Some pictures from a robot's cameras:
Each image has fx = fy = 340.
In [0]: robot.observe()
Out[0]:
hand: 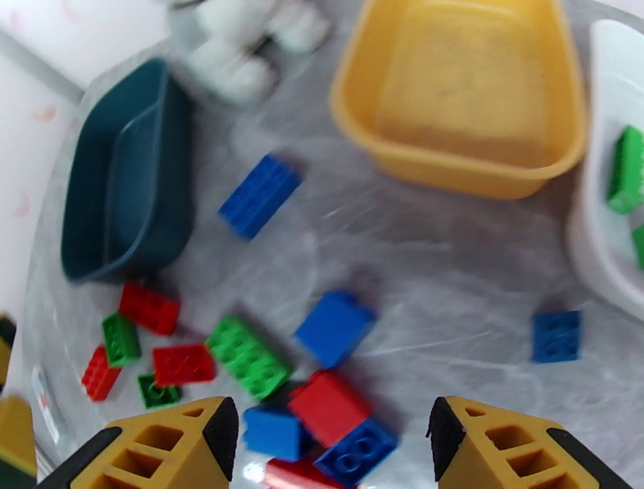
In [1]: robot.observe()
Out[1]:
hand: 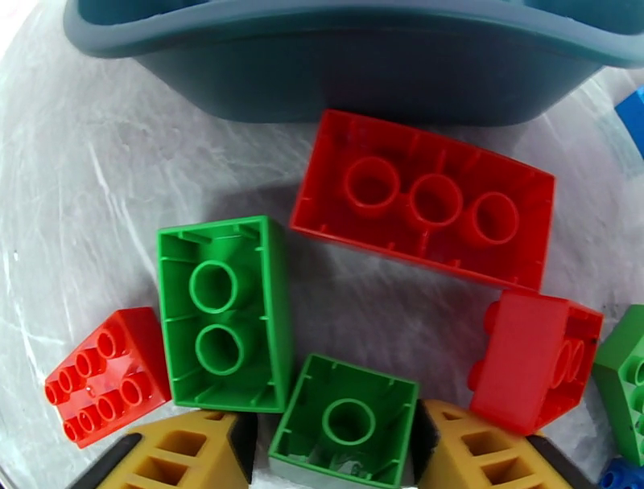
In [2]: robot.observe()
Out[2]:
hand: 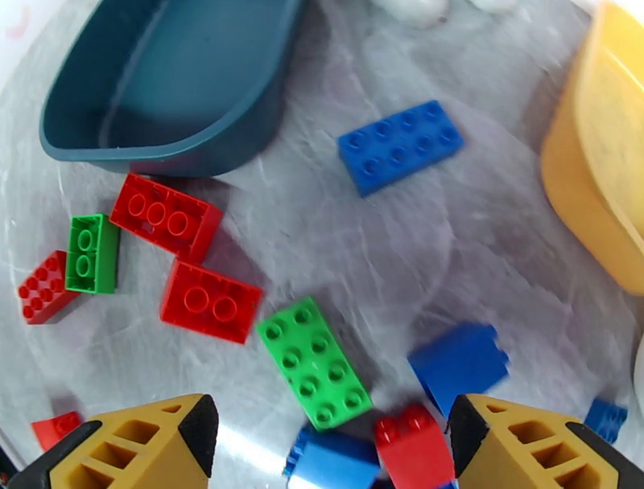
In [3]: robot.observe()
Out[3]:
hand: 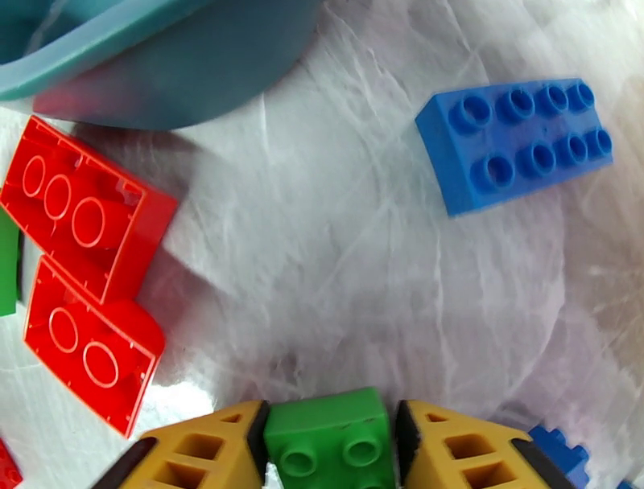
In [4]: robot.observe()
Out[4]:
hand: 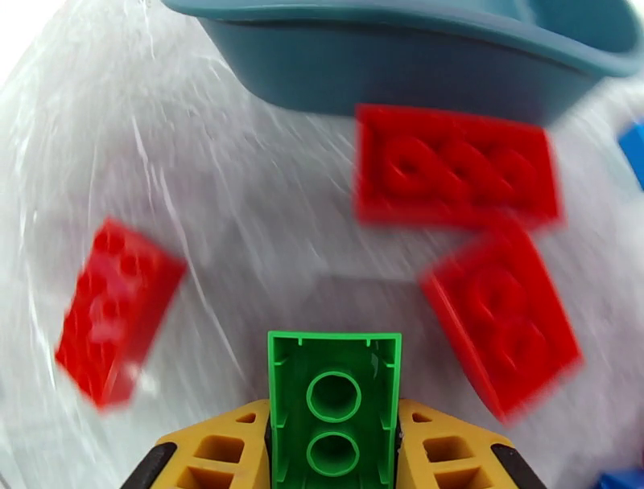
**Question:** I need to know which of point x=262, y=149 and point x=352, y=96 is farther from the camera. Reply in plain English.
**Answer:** Farther: point x=262, y=149

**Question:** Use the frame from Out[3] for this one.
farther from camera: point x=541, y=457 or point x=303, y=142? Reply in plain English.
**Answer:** It's point x=303, y=142.

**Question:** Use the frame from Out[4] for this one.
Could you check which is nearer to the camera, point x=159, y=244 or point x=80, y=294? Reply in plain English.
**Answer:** Point x=80, y=294, it seems.

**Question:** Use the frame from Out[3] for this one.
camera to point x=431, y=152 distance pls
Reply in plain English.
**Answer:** Around 9.2 cm.

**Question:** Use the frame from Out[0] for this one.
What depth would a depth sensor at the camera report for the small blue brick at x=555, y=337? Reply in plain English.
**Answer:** The small blue brick at x=555, y=337 sits about 16.6 cm away.

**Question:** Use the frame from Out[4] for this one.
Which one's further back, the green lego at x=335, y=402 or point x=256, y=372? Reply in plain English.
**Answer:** I think point x=256, y=372.

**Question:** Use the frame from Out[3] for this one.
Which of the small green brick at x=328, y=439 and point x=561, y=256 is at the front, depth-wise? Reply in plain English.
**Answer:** The closer one is the small green brick at x=328, y=439.

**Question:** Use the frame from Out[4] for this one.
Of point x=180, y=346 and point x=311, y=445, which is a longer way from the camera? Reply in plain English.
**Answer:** Point x=180, y=346.

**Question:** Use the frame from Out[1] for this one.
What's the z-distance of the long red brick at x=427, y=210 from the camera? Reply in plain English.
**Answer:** Its depth is about 8.4 cm.

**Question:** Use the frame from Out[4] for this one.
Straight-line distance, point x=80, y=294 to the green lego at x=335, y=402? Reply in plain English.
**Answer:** That's roughly 9.2 cm.

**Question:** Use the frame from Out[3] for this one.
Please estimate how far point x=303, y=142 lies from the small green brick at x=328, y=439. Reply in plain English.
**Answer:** Just about 8.0 cm.

